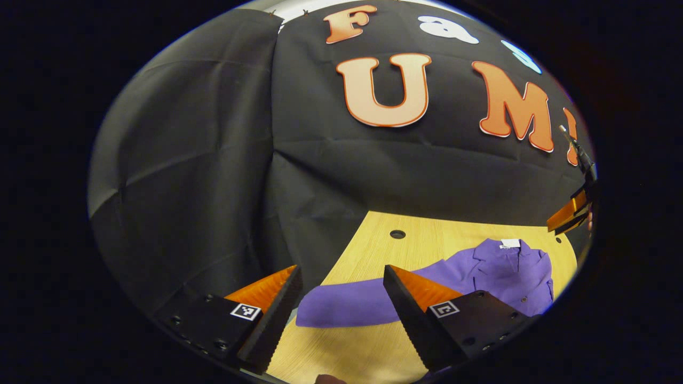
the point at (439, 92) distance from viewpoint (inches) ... 16
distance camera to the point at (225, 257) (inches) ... 21
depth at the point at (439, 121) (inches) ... 18
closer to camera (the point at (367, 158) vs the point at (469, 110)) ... point at (469, 110)
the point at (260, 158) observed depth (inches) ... 27
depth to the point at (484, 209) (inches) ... 21
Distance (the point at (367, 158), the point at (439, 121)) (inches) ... 13
